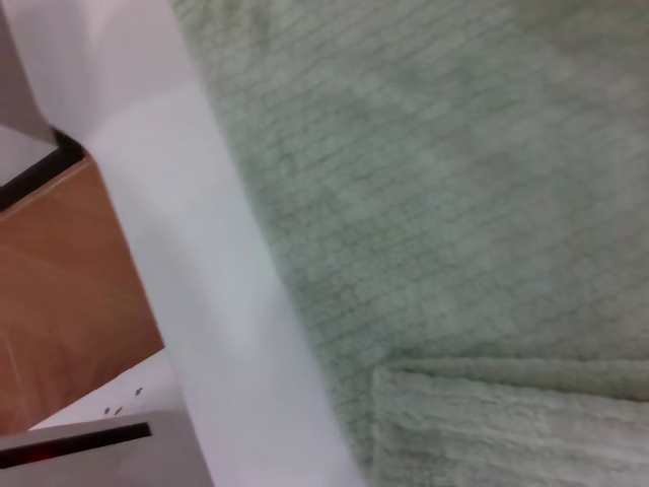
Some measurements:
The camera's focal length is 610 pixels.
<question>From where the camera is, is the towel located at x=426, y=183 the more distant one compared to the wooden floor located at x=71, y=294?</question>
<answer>nope</answer>
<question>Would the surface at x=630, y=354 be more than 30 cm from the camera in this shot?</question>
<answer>nope</answer>
